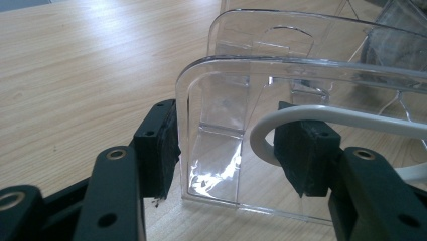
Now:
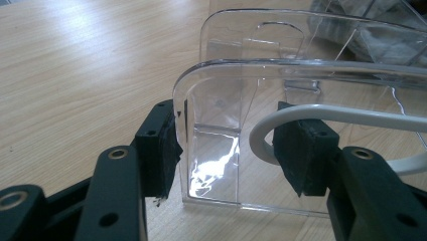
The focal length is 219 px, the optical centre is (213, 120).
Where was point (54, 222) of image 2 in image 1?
on the gripper
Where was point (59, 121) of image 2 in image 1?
[101, 123]
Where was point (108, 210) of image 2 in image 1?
on the gripper
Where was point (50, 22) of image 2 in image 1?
[94, 22]
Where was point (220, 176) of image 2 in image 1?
moved
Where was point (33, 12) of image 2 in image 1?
[79, 11]
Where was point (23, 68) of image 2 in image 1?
[68, 67]
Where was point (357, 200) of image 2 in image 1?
on the gripper
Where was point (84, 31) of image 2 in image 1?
[125, 33]
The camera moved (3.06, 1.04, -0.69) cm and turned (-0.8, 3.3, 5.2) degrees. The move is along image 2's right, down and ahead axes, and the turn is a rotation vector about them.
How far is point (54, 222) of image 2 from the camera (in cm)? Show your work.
Match in image 1: it moves with the camera, so can't triangulate
Depth ≈ 6.2 cm
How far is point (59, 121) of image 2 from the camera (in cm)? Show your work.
Match in image 1: (101, 123)
Lens distortion: small
Without the rotation = (101, 123) rotated by (0.8, -3.3, -5.2) degrees = (85, 131)
Shift in x = 85 - 59 = 26 px
Pixels from centre = 85 - 213 = -128 px
Depth = (focal length * move right - pixels from centre * move ahead) / shift = (219 * 3.06 - (-128) * (-0.69)) / 26 = (670.14 - 88.32) / 26 = 581.82 / 26 = 22.4 cm
